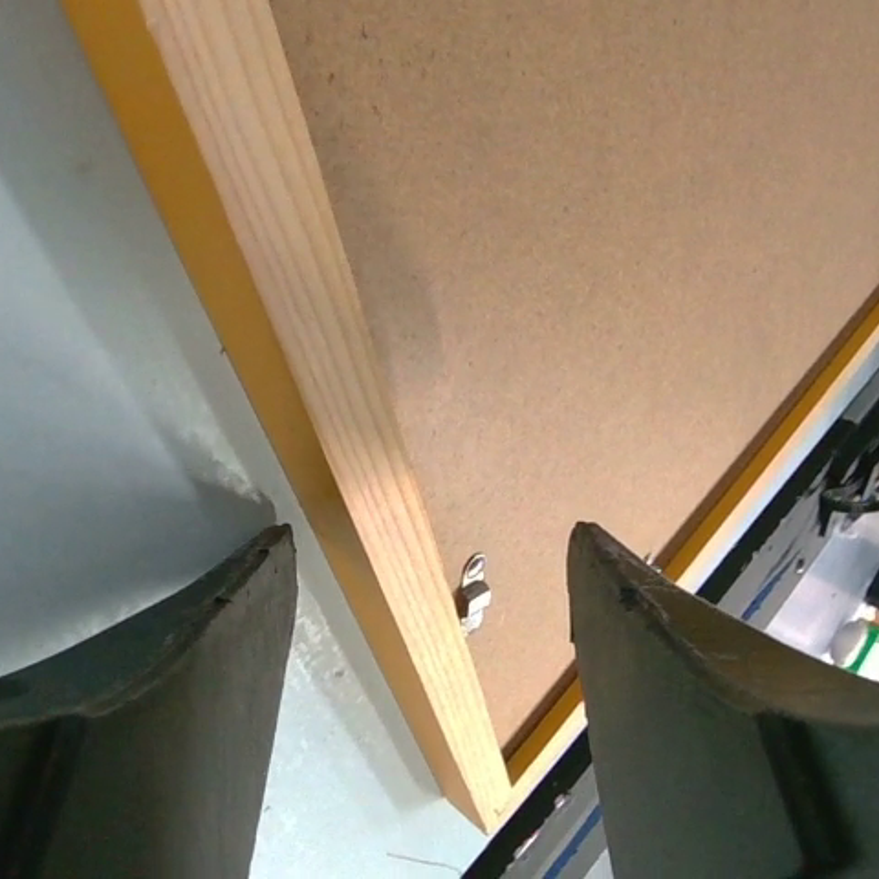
### Along the gripper's pointing direction, how far is the fingertip plane from the plain brown rectangular backing board at (641, 182) in centimeters? Round it. Reply in plain English.
Along where the gripper points, the separation between its tips and the plain brown rectangular backing board at (641, 182) is 8 cm.

### hmm, the plain brown rectangular backing board at (641, 182)... left of my hand or right? Reply in plain English.
With the gripper as reference, the plain brown rectangular backing board at (641, 182) sits to the right.

